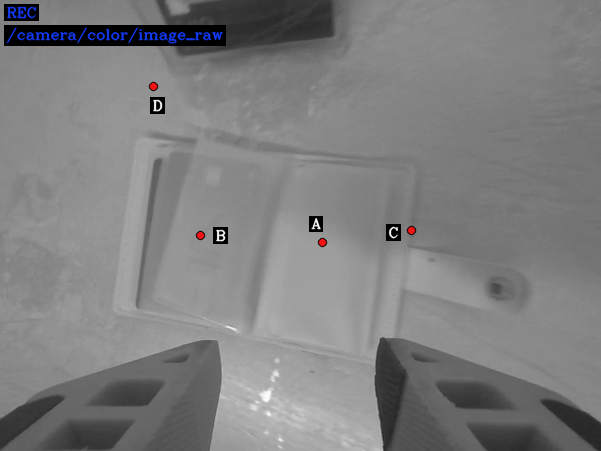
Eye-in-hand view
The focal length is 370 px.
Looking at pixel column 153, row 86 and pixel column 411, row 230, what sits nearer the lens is pixel column 411, row 230.
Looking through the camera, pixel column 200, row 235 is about 204 millimetres away.
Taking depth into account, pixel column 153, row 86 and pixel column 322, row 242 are 142 millimetres apart.
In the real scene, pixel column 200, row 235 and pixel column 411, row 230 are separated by 114 millimetres, point to point.
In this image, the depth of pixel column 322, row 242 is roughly 197 millimetres.
